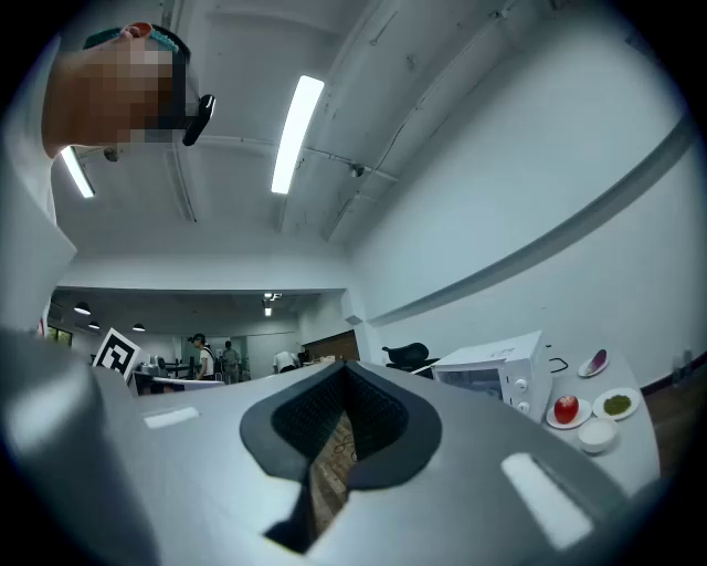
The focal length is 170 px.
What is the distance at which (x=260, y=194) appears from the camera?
217.6cm

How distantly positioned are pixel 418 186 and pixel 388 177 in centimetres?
44.5

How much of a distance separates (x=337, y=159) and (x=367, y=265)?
1.674 m

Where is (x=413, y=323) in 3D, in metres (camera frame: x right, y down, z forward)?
(0.815, 0.577, 2.115)

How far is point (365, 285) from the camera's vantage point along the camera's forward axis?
113.62 inches

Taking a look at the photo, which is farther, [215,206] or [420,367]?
[215,206]

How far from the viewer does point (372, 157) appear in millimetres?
1904

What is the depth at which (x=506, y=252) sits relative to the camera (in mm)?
1052

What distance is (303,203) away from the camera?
2.517 metres

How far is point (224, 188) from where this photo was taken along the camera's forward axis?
74.45 inches

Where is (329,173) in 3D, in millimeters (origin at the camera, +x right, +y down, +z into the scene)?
(-317, -1488, 2072)

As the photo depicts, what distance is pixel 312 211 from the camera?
8.958 ft

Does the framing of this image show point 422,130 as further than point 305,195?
No

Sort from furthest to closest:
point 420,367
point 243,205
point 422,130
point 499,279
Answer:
point 243,205 > point 422,130 > point 499,279 > point 420,367

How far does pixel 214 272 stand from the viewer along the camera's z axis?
6.743 ft

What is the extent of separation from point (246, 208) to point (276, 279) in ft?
4.233

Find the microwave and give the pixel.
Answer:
(497, 377)

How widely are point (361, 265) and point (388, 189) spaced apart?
4.414ft
